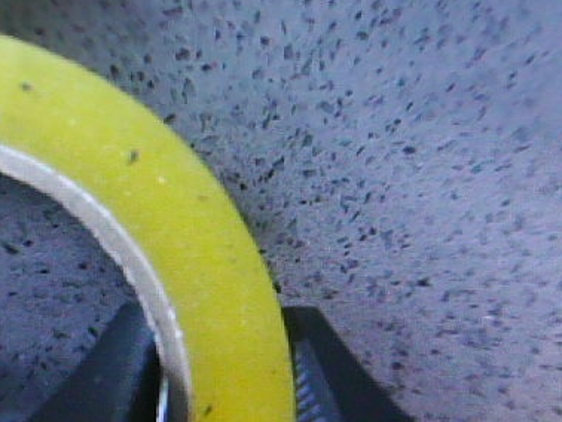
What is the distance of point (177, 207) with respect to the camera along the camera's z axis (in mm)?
93

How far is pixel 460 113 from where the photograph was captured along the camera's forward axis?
16.9 cm

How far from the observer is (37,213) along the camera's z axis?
0.14 m

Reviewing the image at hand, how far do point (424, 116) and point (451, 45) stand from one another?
0.02 metres

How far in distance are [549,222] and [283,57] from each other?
0.07 m

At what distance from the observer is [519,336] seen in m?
0.18

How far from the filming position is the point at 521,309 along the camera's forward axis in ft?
0.58

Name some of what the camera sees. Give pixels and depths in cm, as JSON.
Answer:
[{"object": "tape", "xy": [33, 110], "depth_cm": 8.8}]

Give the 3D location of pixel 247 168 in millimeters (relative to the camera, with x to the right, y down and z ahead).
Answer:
(-7, -9, 160)

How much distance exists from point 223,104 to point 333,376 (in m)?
0.08

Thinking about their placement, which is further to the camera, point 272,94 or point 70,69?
point 272,94

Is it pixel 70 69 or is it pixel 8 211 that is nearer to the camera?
pixel 70 69

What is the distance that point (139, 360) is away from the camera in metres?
0.09

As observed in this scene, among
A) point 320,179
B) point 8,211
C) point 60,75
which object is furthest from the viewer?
point 320,179

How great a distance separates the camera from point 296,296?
16.5 centimetres

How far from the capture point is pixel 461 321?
0.570 ft

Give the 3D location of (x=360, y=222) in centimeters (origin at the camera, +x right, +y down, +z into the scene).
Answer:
(1.8, 0.2, 16.7)

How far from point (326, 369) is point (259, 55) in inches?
3.38
